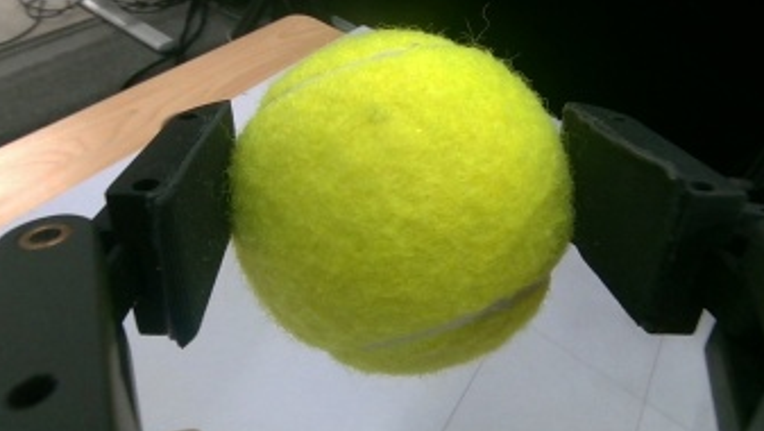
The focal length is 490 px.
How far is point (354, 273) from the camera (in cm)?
8.8
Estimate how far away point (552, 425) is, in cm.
28.3
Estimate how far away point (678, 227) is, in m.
0.077
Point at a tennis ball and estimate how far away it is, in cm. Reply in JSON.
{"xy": [400, 171], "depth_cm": 8.6}
